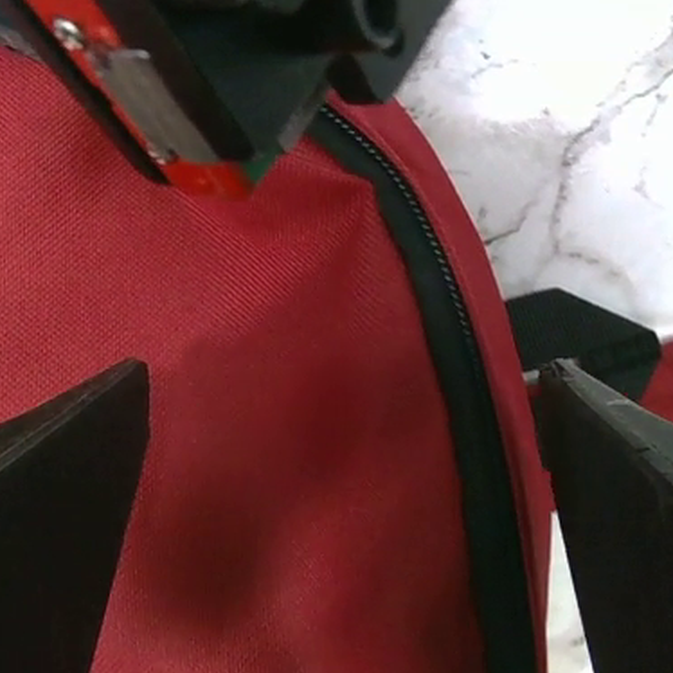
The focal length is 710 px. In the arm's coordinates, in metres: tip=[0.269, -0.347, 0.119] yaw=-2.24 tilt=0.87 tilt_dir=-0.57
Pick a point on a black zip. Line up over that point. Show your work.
Black zip: pixel (450, 366)
Going straight down, the gripper lands at: (348, 370)
Error right in the picture ≈ 0.023 m
Error up in the picture ≈ 0.000 m
Picture right, in the arm's axes = (cos(yaw), sin(yaw)) = (cos(-2.24), sin(-2.24)) = (-0.620, -0.784)
Picture up, in the arm's axes = (-sin(yaw), cos(yaw)) = (0.784, -0.620)
Move = error right · picture right + error up · picture up = 0.023 · (-0.620, -0.784) + 0.000 · (0.784, -0.620) = (-0.014, -0.018) m
New position = tip + move = (0.269, -0.347) + (-0.014, -0.018) = (0.255, -0.365) m
Distance to move = √((-0.014)² + (-0.018)²) = 0.023 m
Lined up before moving (within 0.02 m)? 0.023 ≥ 0.02, so no
